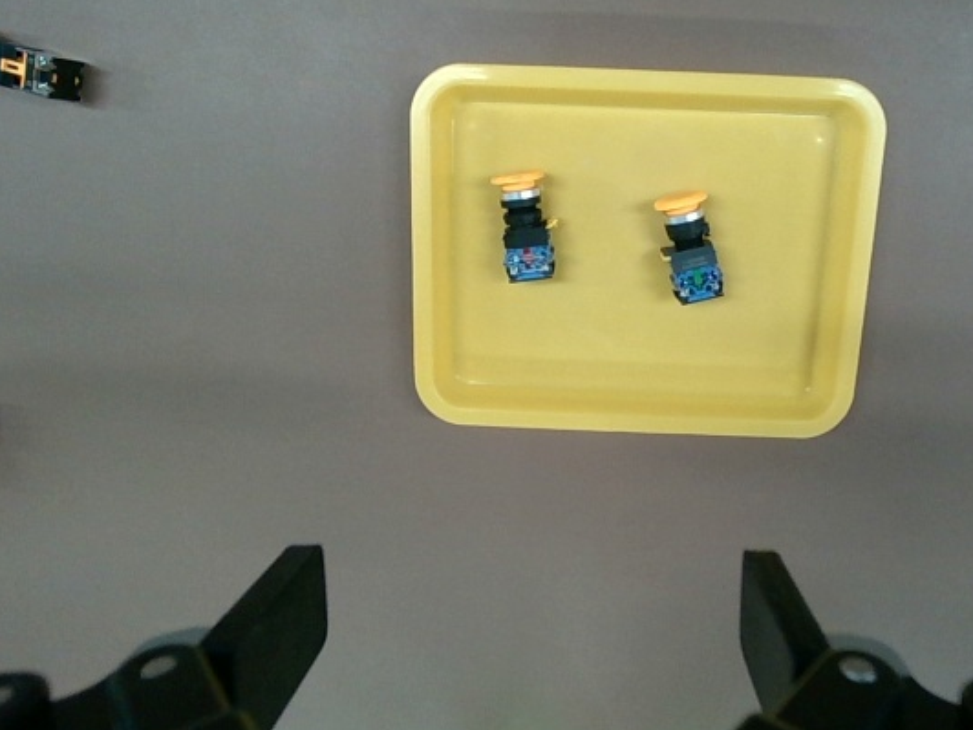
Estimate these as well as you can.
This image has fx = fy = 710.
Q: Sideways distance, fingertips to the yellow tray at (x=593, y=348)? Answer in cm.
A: right 1.9
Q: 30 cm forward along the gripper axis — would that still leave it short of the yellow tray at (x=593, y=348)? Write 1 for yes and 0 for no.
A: 1
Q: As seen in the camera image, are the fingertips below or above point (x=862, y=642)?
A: above
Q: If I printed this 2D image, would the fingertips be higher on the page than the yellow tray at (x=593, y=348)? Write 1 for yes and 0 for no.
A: 0
